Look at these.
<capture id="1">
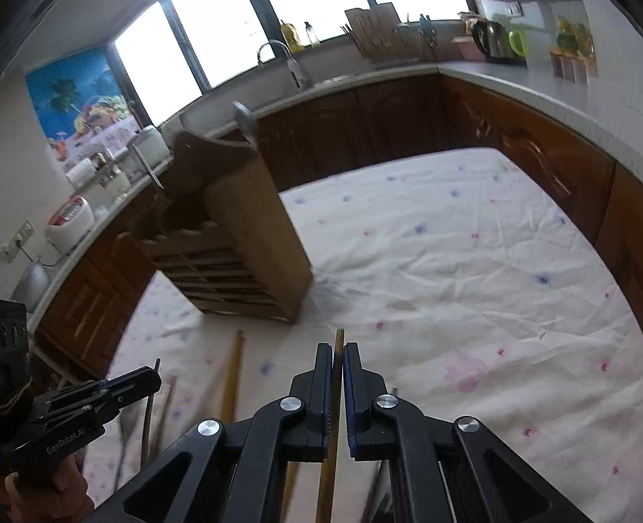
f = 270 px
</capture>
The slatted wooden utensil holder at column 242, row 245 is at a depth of 16.7 centimetres.
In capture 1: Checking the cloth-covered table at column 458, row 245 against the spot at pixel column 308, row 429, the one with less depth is the spot at pixel column 308, row 429.
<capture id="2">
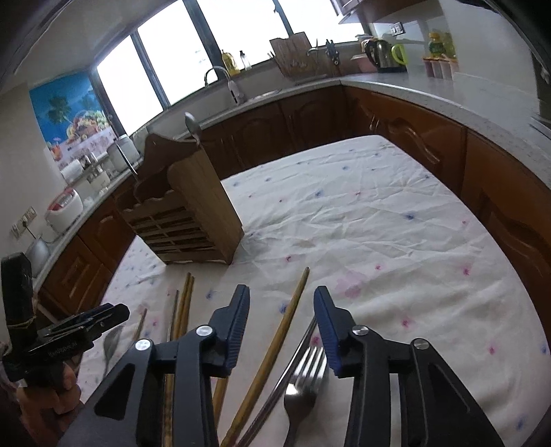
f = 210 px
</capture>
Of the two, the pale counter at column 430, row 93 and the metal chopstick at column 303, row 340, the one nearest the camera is the metal chopstick.
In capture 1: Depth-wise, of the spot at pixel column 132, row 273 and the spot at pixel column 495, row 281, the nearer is the spot at pixel column 495, row 281.
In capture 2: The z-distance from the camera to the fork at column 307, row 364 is 12.8 centimetres.
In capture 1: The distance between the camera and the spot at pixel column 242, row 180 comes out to 16.4 centimetres.
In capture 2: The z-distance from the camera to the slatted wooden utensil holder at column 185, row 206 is 18.9 centimetres.
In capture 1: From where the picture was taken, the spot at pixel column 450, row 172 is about 29.8 centimetres away.
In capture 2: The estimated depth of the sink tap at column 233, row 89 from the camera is 117.2 centimetres.
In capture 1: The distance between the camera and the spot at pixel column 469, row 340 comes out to 15.0 centimetres.
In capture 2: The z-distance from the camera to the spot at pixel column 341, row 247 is 20.0 centimetres.
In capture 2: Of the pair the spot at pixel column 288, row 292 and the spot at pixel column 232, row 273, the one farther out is the spot at pixel column 232, row 273.
